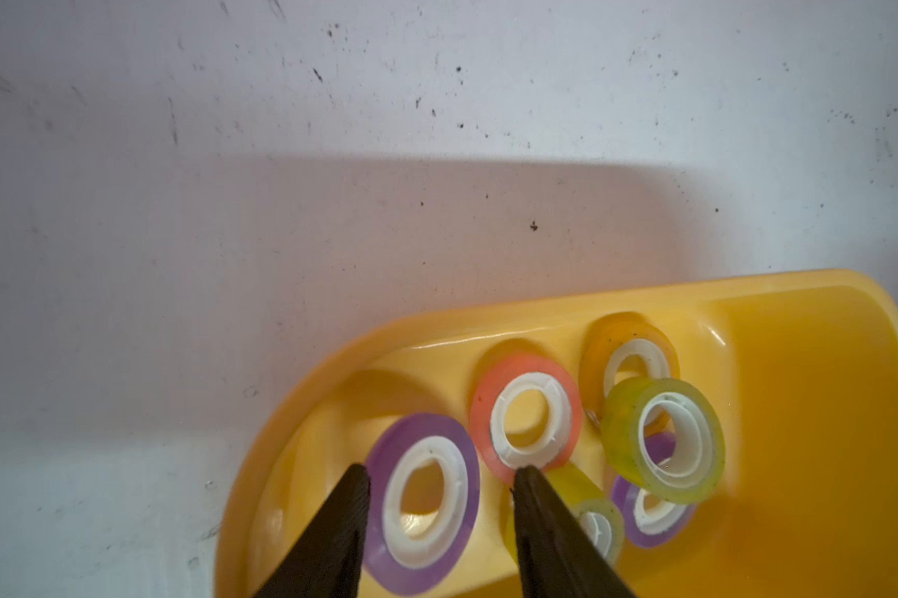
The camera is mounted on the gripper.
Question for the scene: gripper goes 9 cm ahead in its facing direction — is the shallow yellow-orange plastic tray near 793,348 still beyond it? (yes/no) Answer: No.
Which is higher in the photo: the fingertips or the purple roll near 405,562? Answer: The fingertips.
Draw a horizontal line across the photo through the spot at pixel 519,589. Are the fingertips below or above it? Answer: Above.
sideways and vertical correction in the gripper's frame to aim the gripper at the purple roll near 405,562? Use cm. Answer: Left 1.2 cm / down 5.2 cm.
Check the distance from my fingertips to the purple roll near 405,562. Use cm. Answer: 5.4 cm.
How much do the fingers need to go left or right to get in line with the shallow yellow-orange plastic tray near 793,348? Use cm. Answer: Right 16.8 cm.
